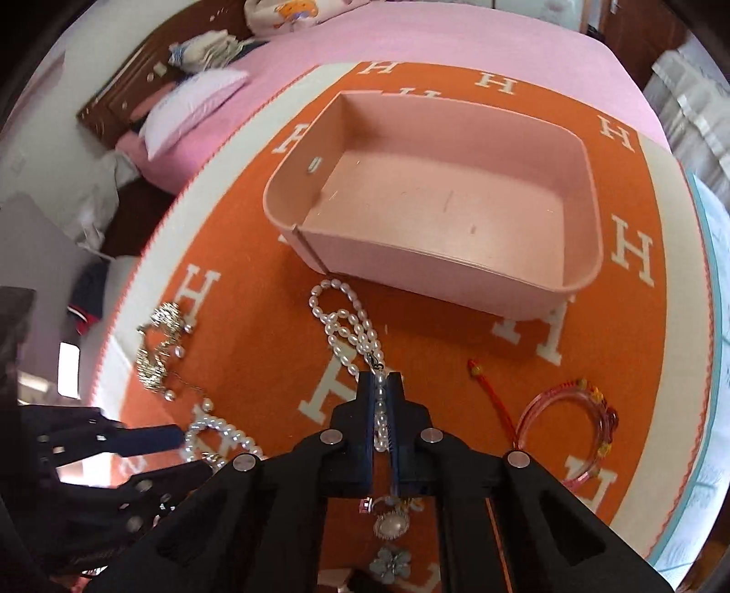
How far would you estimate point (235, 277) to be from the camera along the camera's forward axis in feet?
0.482

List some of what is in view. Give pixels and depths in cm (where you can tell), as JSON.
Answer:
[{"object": "orange blanket", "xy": [254, 293], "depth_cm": 14.0}, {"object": "empty pink box", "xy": [457, 200], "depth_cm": 13.6}, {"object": "white oval-pearl strand", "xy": [349, 325]}]

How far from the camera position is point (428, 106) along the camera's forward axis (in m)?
0.134

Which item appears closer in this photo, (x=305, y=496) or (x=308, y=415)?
(x=305, y=496)

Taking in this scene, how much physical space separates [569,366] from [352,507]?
0.112 meters

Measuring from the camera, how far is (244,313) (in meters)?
0.137

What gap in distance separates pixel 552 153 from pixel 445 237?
93mm

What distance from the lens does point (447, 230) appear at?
0.431ft

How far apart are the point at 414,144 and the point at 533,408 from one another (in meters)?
0.163

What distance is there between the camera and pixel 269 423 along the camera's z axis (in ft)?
0.379

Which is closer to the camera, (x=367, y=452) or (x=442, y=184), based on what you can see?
(x=367, y=452)

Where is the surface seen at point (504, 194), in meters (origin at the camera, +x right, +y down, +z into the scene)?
(0.070, -0.066, 0.133)

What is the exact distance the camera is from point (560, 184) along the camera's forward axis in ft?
0.419

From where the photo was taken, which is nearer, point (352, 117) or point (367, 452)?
point (367, 452)

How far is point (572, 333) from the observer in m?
0.106

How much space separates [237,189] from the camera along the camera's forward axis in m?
0.177

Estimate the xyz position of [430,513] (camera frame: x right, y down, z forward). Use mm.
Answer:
(22, 82, 93)

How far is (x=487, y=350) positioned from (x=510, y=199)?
8.4 centimetres
